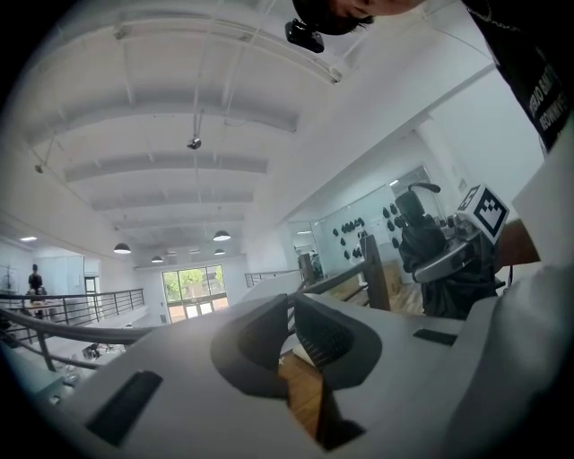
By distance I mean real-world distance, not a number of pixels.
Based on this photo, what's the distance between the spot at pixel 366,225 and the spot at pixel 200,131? 4.00m.
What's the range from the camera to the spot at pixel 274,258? 3.86m.
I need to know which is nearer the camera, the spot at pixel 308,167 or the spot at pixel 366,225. The spot at pixel 308,167.
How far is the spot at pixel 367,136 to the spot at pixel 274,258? 3.49m.
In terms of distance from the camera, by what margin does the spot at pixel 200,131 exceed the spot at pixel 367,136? 0.61m.
